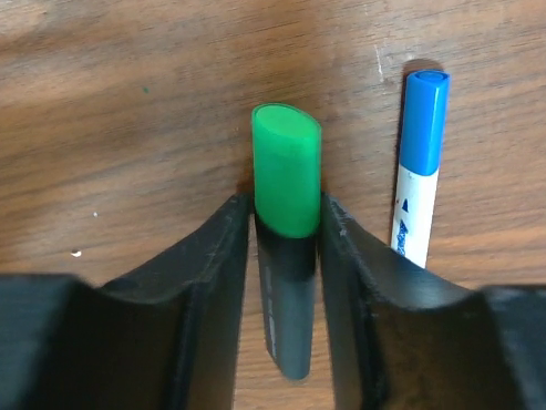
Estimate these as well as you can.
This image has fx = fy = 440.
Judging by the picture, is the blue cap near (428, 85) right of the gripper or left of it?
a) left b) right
b)

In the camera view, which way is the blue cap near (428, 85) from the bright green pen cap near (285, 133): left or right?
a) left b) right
b)

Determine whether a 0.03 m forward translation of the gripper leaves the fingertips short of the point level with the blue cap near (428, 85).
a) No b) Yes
a)

